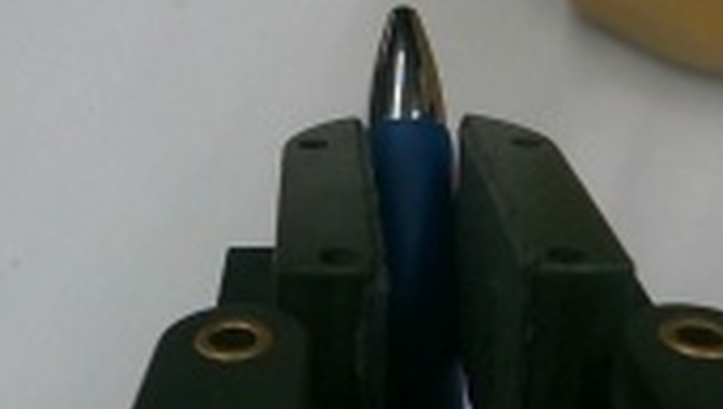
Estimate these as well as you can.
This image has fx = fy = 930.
distance from the point at (108, 206) to the blue pen @ (414, 138) is roughly 103 millimeters
Relative to the camera, the blue pen @ (414, 138) sits at a depth of 98 millimeters.
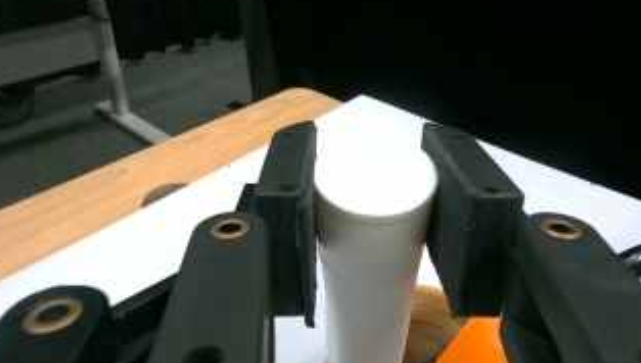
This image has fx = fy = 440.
distance from the upright white tube @ (370, 243) to the point at (105, 158) is roughly 1651 millimeters
Relative to the camera, the upright white tube @ (370, 243) sits at a depth of 85 millimeters.
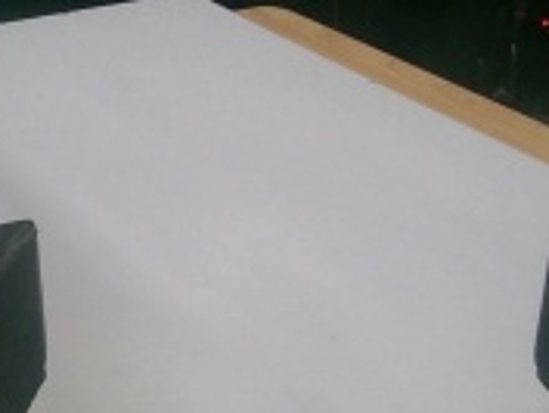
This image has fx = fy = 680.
distance from the point at (103, 281) to the point at (268, 330) is roughly 68 millimeters
Relative to the camera, the point at (119, 225) sits at a depth of 294 millimeters.
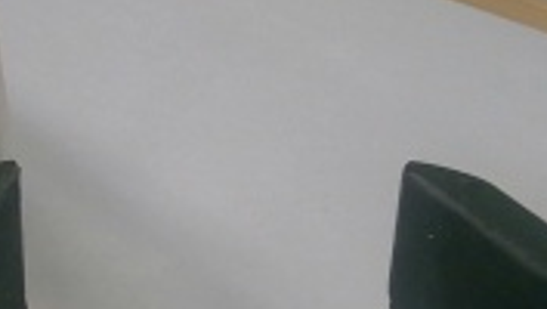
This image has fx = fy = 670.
distance from the point at (279, 242) to the point at (217, 211) is roughly 27 millimeters
Relative to the camera, the point at (217, 211) sits at a depth of 260 millimeters.
